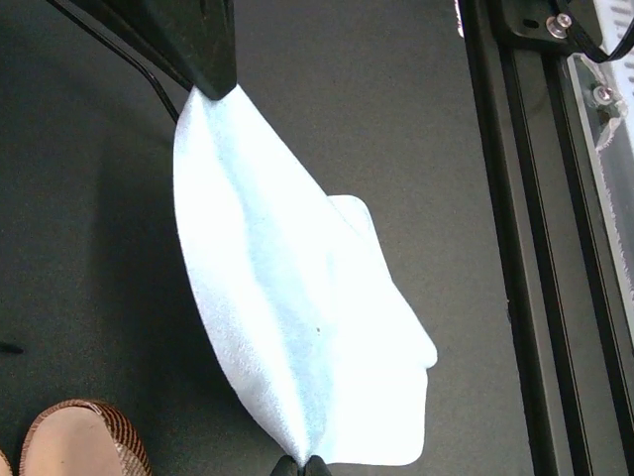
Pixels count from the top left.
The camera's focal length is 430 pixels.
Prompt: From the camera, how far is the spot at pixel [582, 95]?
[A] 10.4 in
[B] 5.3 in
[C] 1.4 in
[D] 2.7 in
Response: A

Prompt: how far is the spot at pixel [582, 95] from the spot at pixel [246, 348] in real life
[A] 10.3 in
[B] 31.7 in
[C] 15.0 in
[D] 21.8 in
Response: A

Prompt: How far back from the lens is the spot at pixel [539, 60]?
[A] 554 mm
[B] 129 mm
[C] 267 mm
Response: C

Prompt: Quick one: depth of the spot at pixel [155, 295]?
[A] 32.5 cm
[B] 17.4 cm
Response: B

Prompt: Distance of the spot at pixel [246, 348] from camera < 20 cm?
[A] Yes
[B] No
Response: A

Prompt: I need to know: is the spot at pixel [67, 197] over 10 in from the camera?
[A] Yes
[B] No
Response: B

